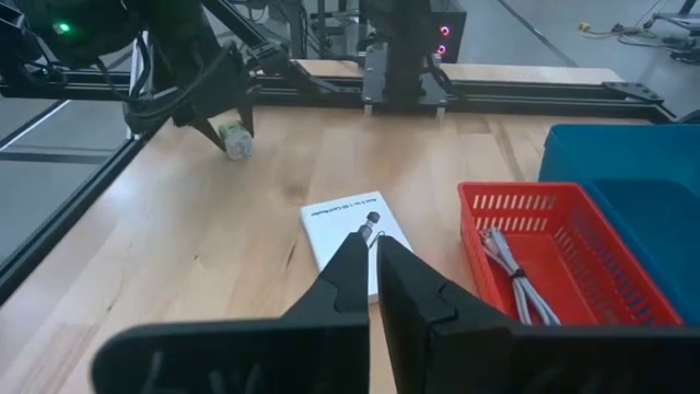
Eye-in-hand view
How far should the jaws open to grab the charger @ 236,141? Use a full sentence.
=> The charger @ 236,141 is approximately 3.4 cm in width.
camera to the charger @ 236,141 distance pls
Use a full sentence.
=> The distance from the camera to the charger @ 236,141 comes out to 43.4 cm.
